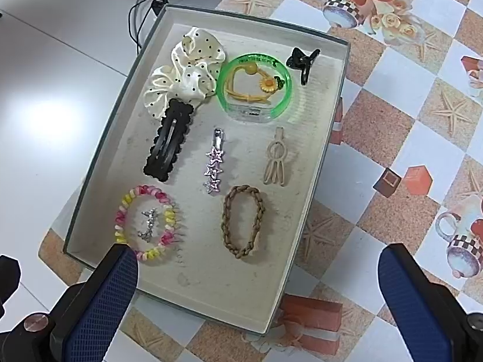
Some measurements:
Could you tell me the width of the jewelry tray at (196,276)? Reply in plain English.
Close to 21.6 cm.
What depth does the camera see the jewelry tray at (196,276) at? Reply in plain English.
It's roughly 32.0 cm from the lens.
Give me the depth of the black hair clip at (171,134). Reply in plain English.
Somewhere near 34.7 cm.
